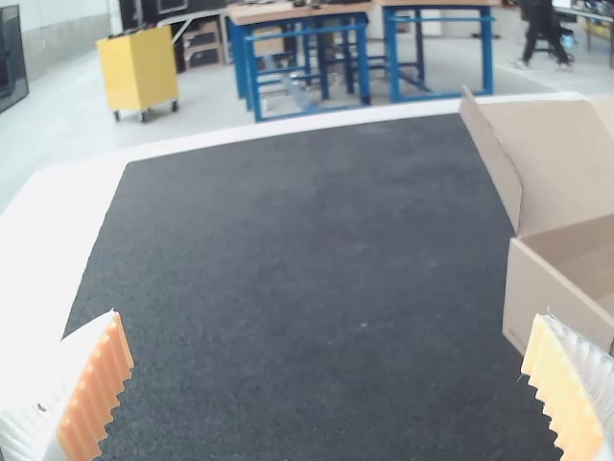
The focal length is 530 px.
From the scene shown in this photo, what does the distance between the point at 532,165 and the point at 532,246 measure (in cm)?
6.9

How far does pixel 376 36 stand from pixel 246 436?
18.693ft

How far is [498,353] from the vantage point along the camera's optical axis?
39.2 cm

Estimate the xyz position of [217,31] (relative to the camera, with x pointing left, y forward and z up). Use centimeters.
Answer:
(142.2, 603.6, 261.0)

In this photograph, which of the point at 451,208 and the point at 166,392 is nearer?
the point at 166,392

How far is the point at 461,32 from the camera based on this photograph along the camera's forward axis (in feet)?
20.540

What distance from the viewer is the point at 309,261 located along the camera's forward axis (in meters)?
0.547

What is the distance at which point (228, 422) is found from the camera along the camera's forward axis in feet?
1.155

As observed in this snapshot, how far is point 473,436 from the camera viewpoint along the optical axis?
0.320 m

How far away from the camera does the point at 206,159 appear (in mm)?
878

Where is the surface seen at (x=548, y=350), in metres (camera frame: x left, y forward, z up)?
(-0.051, 0.113, -0.026)

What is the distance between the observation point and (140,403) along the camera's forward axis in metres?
0.369

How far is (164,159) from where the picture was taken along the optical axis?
906mm

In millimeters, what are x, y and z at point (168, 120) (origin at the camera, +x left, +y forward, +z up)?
(1499, 4581, 1100)

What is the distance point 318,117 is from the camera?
3.475 ft

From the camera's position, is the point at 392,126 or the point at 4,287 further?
the point at 392,126

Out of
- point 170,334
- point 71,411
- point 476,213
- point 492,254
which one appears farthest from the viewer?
point 476,213

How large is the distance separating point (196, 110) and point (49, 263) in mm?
4441

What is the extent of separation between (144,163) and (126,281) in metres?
0.424

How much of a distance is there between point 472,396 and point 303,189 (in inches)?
16.91

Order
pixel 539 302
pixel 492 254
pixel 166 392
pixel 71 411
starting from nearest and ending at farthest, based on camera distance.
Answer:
pixel 71 411, pixel 539 302, pixel 166 392, pixel 492 254

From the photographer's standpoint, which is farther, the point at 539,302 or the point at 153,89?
the point at 153,89

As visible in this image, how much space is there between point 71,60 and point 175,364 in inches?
298.66
